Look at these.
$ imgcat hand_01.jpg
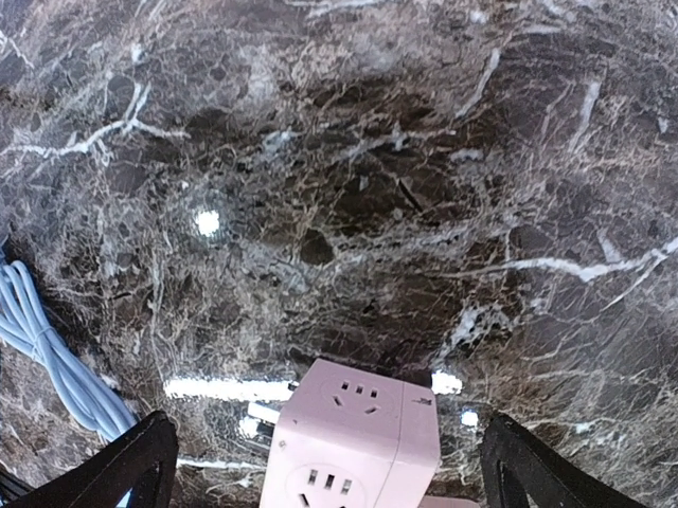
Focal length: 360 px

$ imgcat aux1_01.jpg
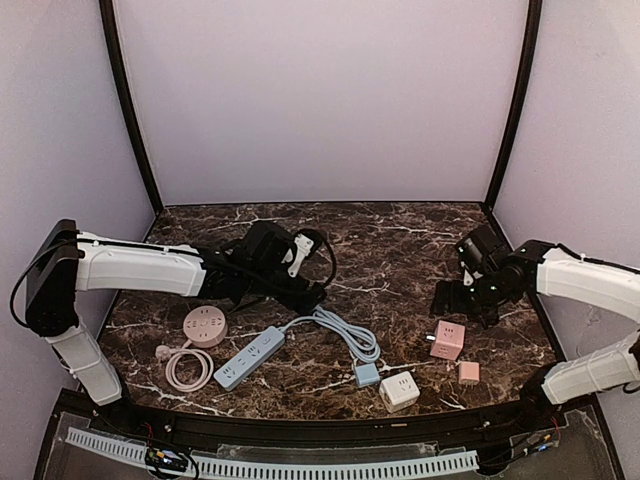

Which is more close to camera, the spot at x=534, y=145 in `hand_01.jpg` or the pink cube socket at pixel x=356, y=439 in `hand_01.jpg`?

The pink cube socket at pixel x=356, y=439 in `hand_01.jpg`.

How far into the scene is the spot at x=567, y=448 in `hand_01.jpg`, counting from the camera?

Roughly 149 mm.

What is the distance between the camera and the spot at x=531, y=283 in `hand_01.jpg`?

Roughly 148 mm.

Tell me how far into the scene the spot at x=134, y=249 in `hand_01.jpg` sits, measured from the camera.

Roughly 192 mm.

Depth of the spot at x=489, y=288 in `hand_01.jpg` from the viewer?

Roughly 153 mm.

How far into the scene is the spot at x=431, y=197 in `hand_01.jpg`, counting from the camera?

Roughly 155 mm.

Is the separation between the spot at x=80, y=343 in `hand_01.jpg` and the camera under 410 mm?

Yes.

